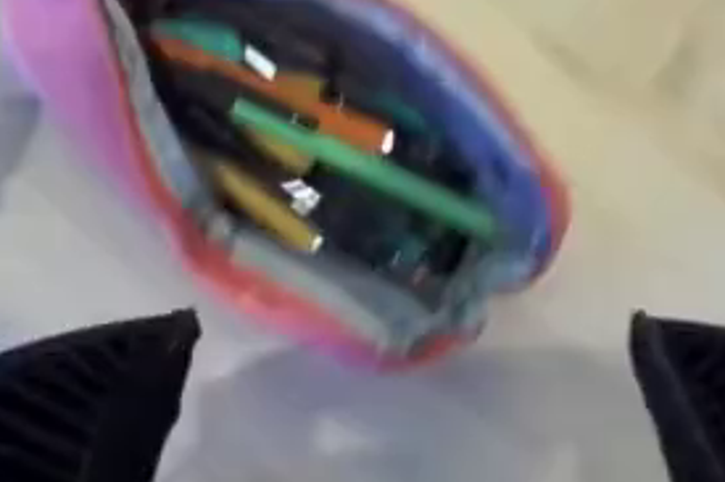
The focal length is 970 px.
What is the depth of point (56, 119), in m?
0.382
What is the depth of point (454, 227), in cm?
36.1
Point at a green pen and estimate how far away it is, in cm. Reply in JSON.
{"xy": [454, 209], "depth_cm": 35.5}
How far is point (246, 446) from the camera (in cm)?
37.4
